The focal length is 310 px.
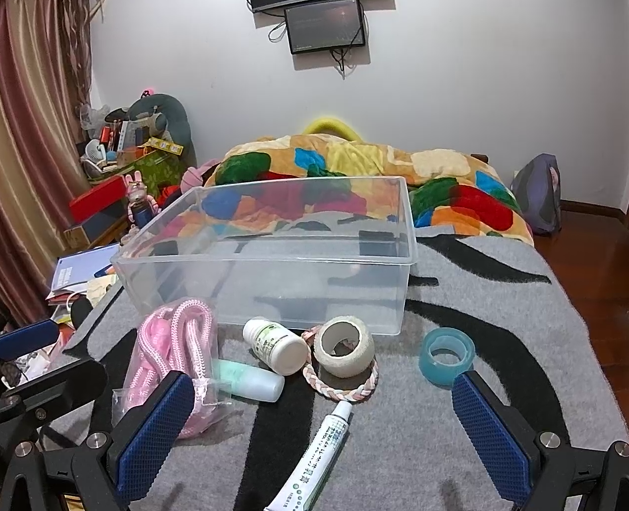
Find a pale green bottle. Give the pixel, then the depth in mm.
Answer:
(249, 381), 188 mm

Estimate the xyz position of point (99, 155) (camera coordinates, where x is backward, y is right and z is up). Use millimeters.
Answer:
(-1577, -1400, 697)

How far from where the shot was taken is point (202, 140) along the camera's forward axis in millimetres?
1805

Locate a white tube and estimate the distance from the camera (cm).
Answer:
(313, 465), 13.6 cm

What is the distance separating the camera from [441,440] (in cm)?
14.6

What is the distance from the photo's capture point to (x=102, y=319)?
0.28 meters

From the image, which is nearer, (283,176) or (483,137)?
(283,176)

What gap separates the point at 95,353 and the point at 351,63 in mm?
1705

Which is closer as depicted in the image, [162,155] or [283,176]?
[283,176]

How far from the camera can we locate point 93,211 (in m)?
1.04

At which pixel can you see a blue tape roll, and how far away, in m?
[446,356], 0.198 m

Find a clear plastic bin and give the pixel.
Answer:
(278, 257)

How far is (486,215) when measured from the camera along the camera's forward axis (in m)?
0.60

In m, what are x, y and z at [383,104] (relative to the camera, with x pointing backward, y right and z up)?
(-1.534, 0.377, 0.852)

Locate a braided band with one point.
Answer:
[343,395]

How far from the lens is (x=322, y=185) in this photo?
0.33 m

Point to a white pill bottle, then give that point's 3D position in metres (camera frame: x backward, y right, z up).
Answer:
(273, 346), at (-0.192, -0.027, -0.059)

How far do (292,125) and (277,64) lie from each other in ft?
1.28

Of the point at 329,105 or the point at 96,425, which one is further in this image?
the point at 329,105

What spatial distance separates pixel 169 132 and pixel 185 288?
5.939 ft

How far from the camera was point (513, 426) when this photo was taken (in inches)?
2.43

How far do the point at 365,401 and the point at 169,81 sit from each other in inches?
82.74

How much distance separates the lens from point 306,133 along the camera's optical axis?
1694 mm
